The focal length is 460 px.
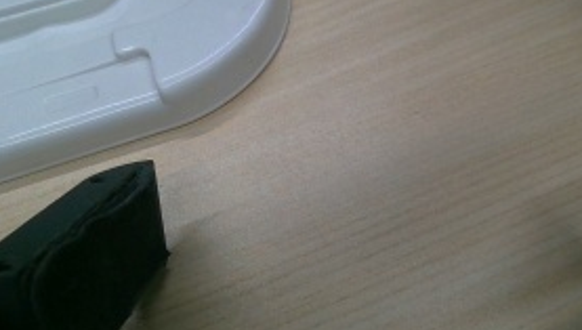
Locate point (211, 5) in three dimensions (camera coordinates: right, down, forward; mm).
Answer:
(-20, -40, 117)

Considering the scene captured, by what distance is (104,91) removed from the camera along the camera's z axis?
11.1 centimetres

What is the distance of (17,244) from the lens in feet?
0.21

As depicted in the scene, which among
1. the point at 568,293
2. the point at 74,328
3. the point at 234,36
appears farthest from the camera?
the point at 234,36

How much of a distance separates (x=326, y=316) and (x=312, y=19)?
3.12 inches

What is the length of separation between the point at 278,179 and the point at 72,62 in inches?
2.29

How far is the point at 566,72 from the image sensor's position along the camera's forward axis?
4.45 inches

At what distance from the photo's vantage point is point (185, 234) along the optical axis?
10.6cm

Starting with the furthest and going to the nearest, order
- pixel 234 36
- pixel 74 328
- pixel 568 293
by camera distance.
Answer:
pixel 234 36 → pixel 568 293 → pixel 74 328

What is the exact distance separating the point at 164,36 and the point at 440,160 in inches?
2.88

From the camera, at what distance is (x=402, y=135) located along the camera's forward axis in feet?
0.36

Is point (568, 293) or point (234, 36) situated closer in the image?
point (568, 293)

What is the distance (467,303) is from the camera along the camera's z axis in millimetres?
93

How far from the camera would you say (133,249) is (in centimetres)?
7.9

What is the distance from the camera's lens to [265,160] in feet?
0.36

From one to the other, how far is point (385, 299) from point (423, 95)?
0.170 feet

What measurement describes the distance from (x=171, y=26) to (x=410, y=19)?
0.06 metres

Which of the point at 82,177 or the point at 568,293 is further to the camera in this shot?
the point at 82,177

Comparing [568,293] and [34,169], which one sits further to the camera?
[34,169]

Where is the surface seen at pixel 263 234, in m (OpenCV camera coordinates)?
(-0.006, 0.015, 0.104)

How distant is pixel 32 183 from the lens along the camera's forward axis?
0.376ft

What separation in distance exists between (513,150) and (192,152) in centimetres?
7.8

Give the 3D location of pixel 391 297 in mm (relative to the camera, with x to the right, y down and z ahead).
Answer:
(21, 28, 95)
